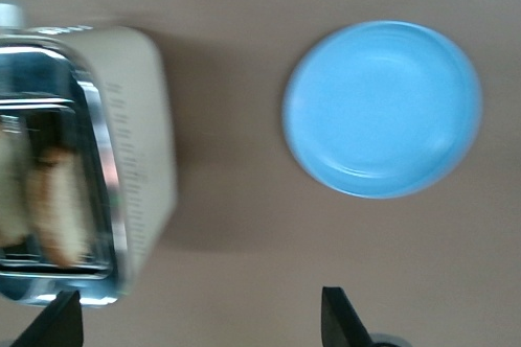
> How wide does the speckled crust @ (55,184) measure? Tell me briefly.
The speckled crust @ (55,184) is roughly 0.045 m across.
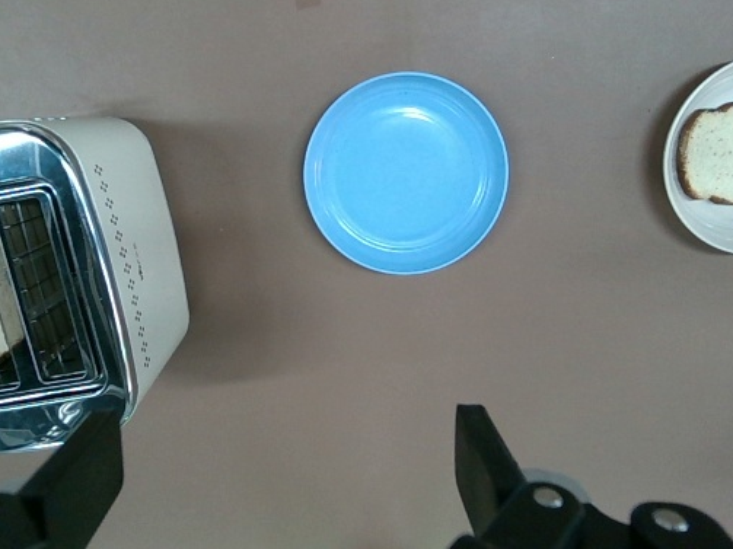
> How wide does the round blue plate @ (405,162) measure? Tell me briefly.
The round blue plate @ (405,162) is roughly 0.201 m across.
